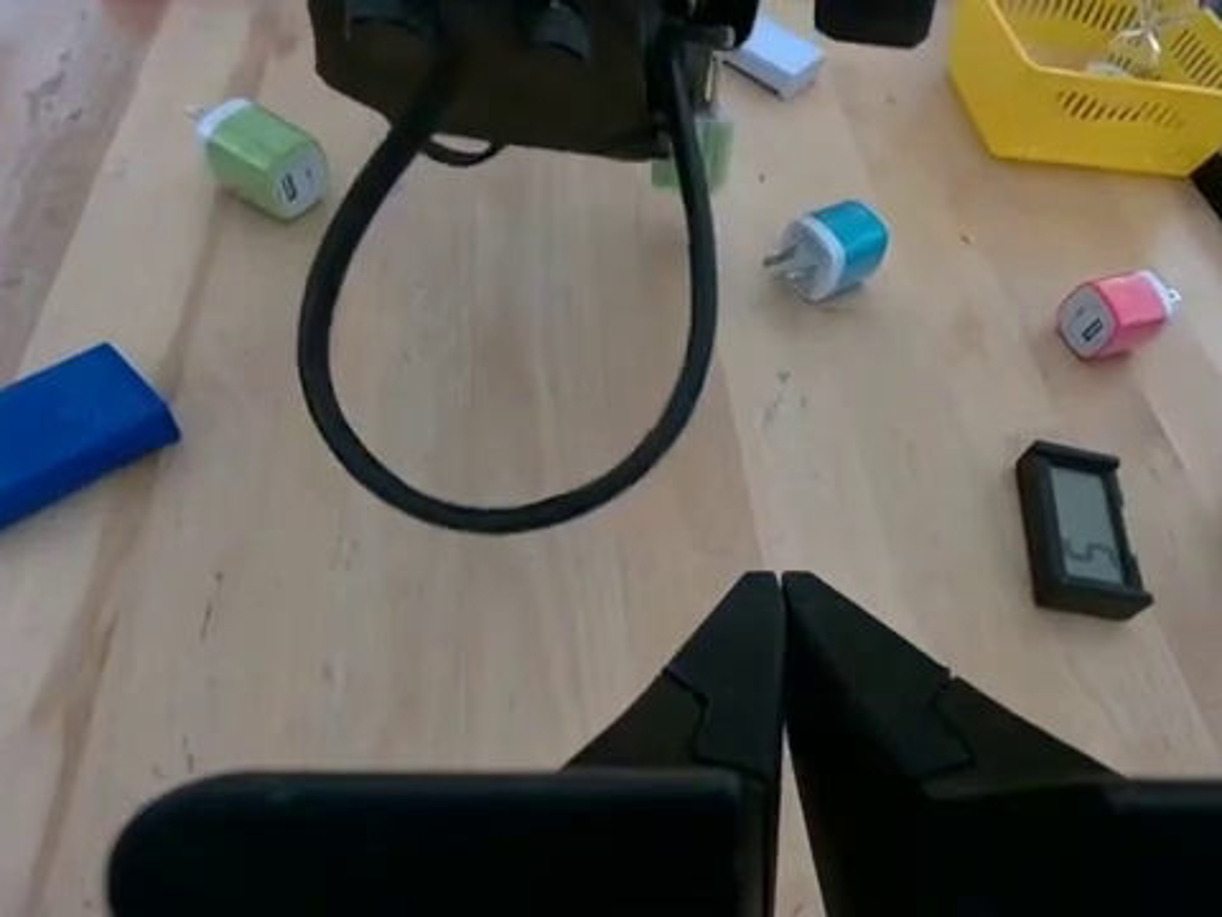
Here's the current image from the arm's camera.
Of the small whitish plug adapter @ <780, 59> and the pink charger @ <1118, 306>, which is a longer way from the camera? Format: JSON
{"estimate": "small whitish plug adapter"}
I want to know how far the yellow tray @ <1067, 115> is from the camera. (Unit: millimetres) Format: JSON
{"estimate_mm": 420}
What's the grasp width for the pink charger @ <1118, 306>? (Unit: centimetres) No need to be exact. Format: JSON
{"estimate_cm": 3}
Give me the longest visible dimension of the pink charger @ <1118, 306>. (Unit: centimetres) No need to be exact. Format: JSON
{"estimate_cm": 5}
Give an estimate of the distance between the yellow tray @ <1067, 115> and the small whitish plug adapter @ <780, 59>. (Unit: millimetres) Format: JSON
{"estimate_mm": 151}
